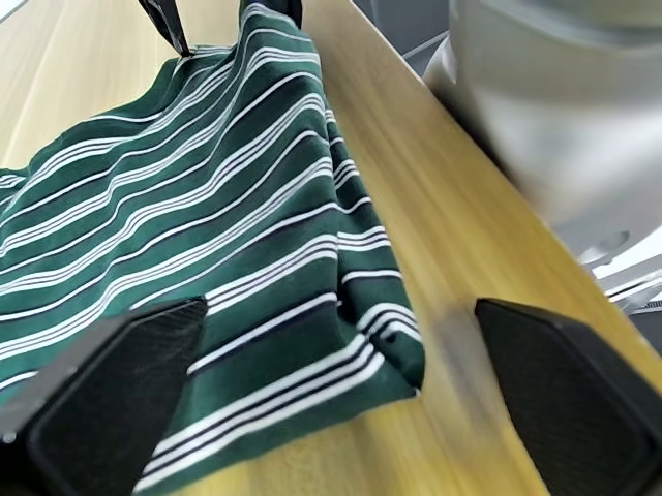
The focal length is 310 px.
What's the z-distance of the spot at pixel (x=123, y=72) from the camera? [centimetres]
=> 26.2
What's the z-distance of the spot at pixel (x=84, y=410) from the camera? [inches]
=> 2.1
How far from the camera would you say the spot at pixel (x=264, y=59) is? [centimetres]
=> 14.4
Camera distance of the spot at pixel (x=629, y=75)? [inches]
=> 3.1
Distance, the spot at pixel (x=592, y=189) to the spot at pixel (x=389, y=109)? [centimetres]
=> 8.6
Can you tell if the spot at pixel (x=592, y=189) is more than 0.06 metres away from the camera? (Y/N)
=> Y.
